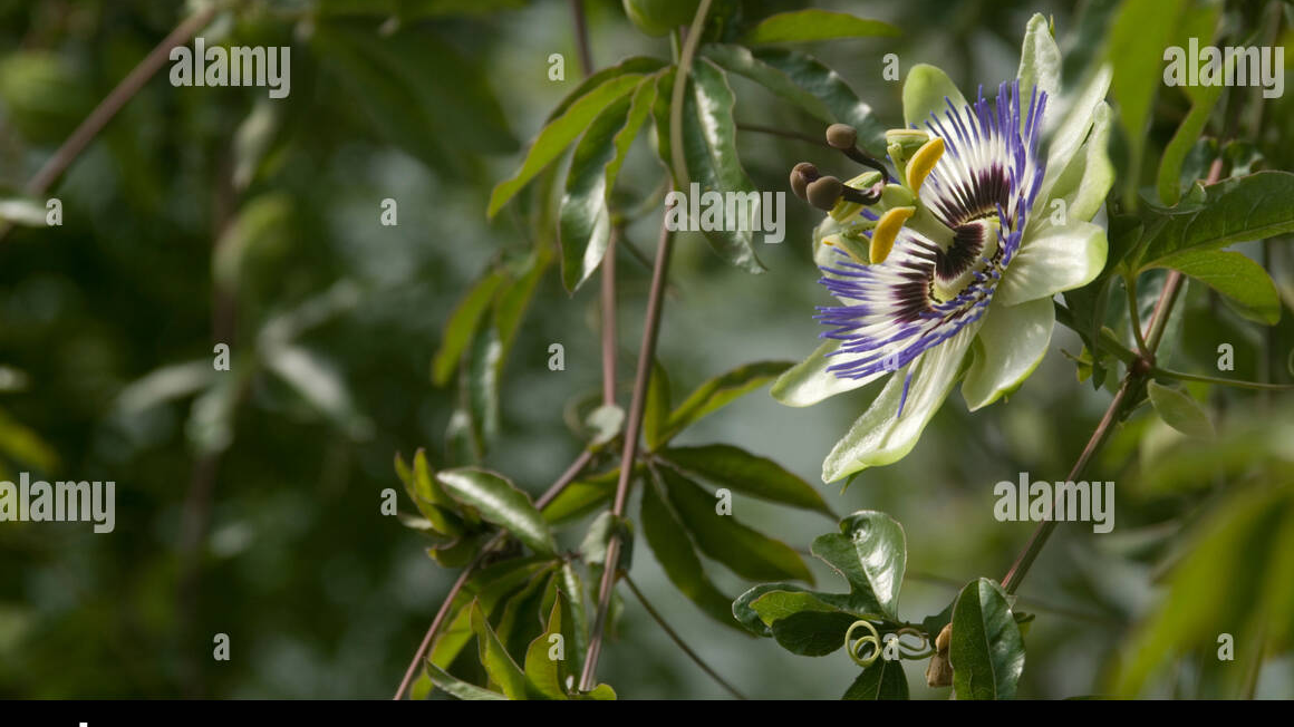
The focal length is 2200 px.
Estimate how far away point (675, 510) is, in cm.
44.4
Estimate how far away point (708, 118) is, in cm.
39.9
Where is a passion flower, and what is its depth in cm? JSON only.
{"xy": [955, 251], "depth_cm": 40.2}
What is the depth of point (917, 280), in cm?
40.9
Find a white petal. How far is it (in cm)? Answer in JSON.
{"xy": [913, 418], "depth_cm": 37.4}
